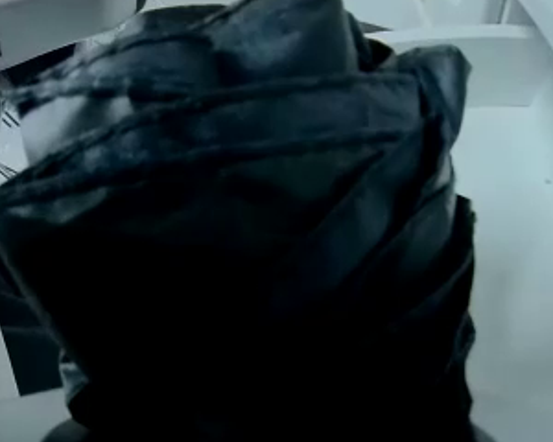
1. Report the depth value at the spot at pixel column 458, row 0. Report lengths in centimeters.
It's about 20.1 centimeters away.
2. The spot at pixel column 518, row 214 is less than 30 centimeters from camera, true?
Yep.
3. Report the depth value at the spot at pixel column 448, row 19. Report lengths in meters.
The camera is 0.239 meters from the spot at pixel column 448, row 19.
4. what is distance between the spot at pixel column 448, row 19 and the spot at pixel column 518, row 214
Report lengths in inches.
Looks like 8.8 inches.
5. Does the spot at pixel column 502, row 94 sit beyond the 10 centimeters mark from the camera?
Yep.
